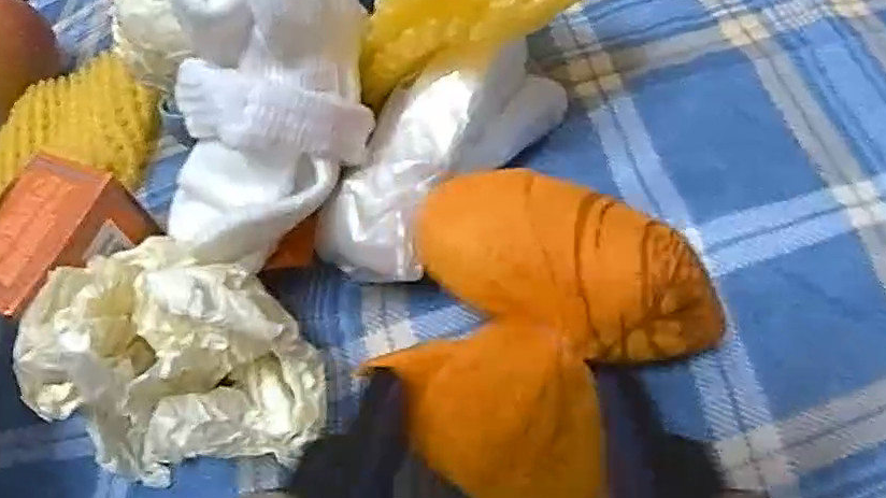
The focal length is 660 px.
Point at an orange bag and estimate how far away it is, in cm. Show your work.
Pixel: (571, 274)
Opposite edges: (446, 478), (615, 200)
Size in the image = √((615 - 446)² + (478 - 200)²) = 325 px
Physical size ≈ 6.0 cm
Distance = focal length · physical size / size in the image = 660 · 6.0 / 325 = 12.2 cm
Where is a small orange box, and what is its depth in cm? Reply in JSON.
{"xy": [57, 215], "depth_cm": 13.3}
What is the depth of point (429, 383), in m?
0.11
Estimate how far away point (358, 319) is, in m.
0.15
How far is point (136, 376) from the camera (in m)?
0.11
